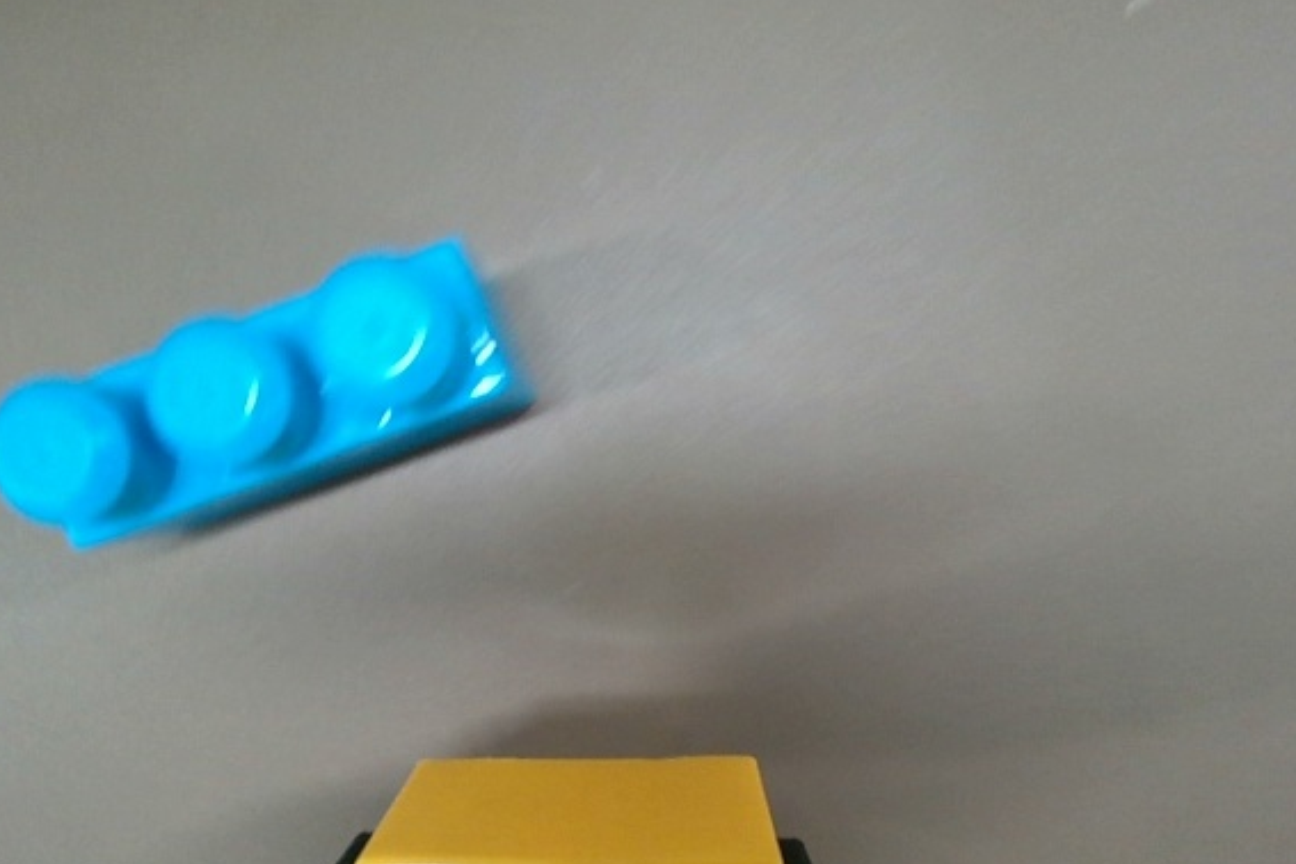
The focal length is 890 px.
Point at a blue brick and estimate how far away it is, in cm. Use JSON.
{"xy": [250, 410], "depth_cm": 15.4}
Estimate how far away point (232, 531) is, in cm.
21.1
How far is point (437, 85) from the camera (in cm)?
19.9
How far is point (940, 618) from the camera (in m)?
0.211
